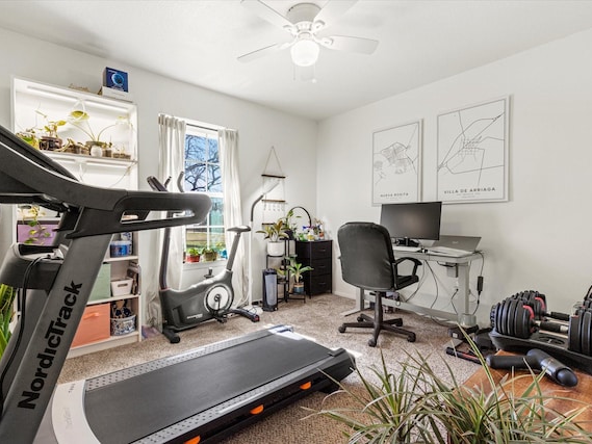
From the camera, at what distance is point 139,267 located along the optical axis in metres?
2.71

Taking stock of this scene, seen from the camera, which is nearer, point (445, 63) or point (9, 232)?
point (9, 232)

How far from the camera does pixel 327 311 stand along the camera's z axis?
3.72m

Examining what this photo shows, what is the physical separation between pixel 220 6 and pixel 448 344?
3.29 m

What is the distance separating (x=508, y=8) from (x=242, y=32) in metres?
2.01

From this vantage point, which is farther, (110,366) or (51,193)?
(110,366)

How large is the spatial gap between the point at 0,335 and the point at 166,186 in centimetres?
188

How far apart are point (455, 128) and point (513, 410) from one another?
11.3ft

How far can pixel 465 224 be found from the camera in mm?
3338

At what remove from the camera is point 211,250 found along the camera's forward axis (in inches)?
143

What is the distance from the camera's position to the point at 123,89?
273 centimetres

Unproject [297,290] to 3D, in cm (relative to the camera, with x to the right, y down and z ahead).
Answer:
(0, 93, 415)

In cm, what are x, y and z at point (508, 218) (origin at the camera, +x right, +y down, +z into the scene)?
(204, -3, 305)

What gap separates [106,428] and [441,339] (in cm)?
272

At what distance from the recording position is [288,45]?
2289 mm

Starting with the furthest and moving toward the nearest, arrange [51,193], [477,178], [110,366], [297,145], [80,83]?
[297,145]
[477,178]
[80,83]
[110,366]
[51,193]

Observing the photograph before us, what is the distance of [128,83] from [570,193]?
418 cm

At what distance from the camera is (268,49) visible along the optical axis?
7.71 feet

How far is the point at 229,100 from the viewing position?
3807mm

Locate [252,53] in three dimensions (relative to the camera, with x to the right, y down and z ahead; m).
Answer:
(-0.35, -1.33, 2.40)

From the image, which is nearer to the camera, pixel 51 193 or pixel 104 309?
pixel 51 193

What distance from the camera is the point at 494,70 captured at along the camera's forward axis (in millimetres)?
3123

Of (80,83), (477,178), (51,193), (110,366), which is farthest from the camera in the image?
(477,178)
